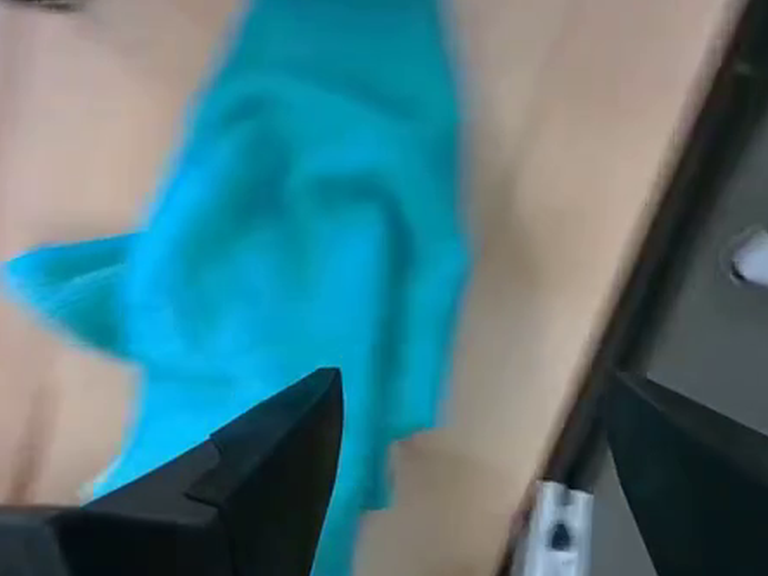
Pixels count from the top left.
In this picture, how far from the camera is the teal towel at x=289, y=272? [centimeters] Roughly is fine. 20 cm
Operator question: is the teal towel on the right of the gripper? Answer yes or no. no
